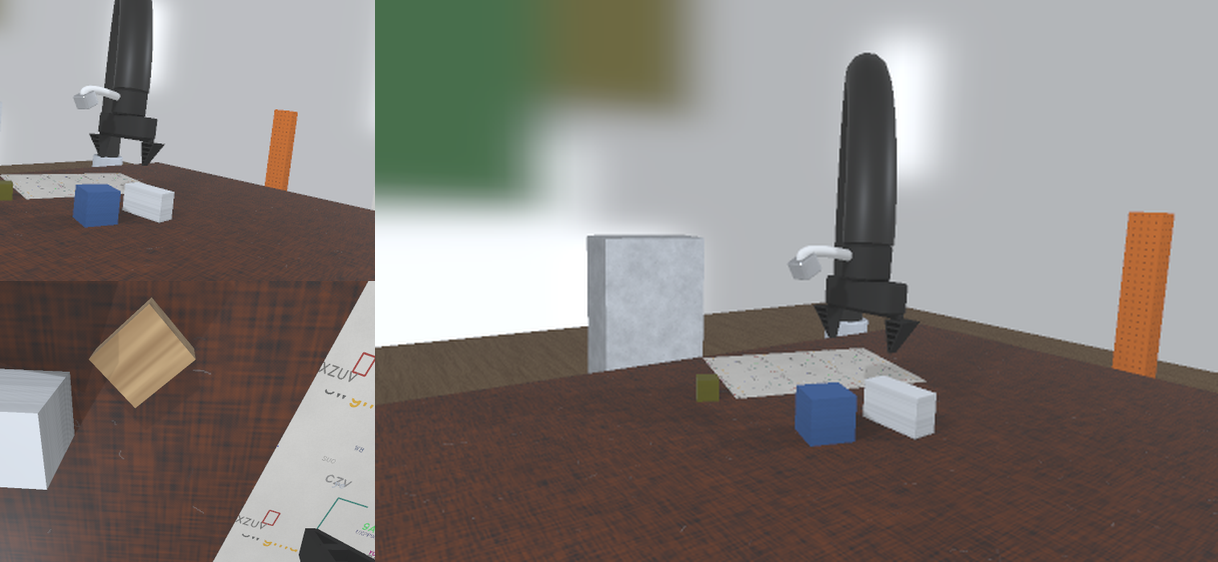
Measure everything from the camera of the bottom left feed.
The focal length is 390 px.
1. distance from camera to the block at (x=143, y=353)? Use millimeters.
approx. 158 millimeters
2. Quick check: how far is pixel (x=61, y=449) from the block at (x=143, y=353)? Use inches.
approx. 2.2 inches
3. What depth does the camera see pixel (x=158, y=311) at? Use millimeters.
approx. 158 millimeters
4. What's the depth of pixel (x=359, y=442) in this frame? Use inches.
approx. 7.8 inches
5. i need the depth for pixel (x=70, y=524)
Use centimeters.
approx. 21.5 centimeters
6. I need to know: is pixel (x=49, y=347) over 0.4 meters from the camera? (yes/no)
no
